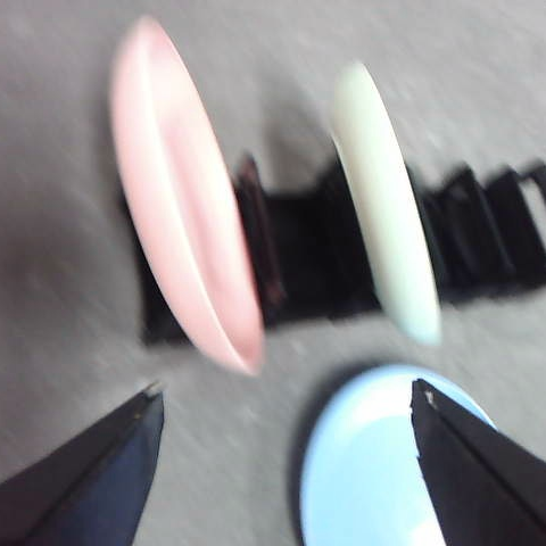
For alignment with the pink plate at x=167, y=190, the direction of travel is left.
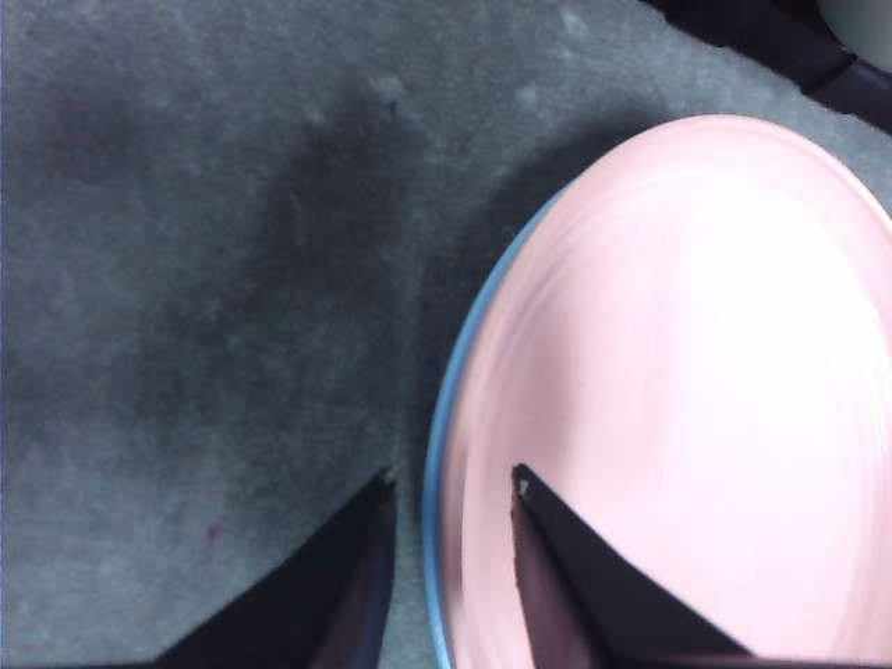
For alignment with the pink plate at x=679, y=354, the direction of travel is right.
